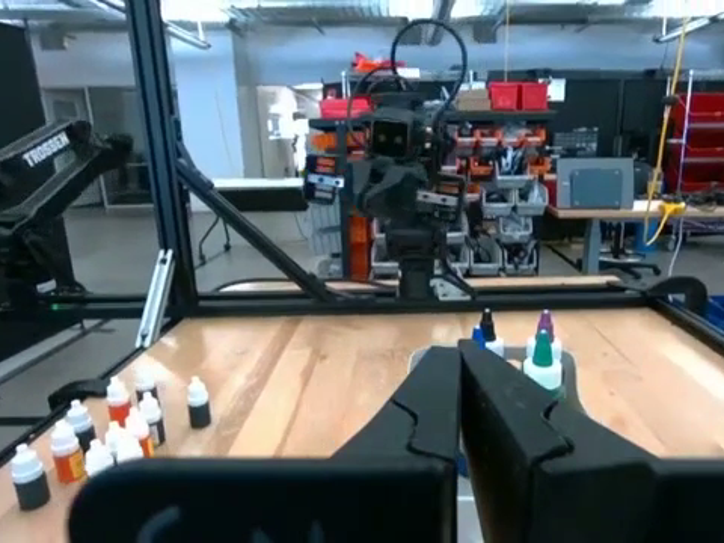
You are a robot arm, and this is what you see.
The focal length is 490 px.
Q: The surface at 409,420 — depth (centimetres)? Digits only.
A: 6.8
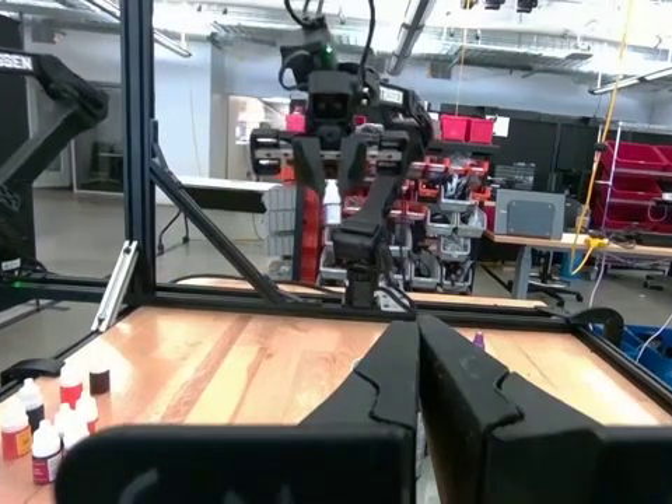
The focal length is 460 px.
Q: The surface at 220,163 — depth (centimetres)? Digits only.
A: 499.2
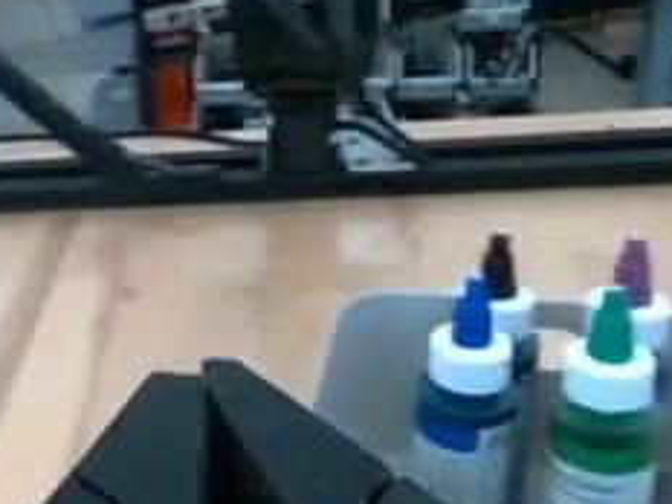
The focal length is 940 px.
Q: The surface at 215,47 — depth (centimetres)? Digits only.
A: 53.0
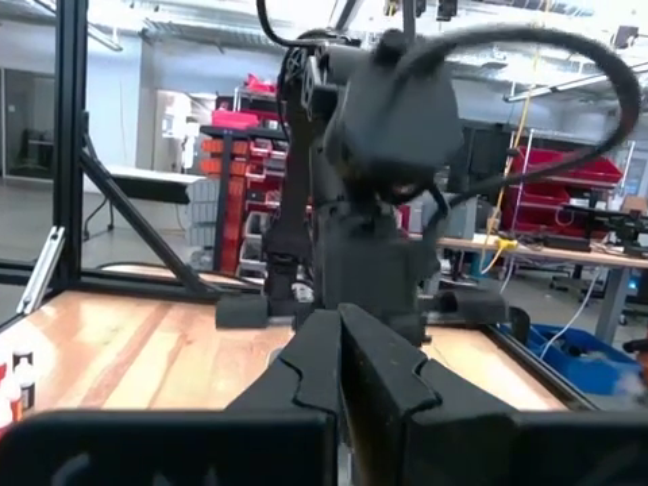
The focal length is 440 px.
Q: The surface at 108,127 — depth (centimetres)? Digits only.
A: 459.5
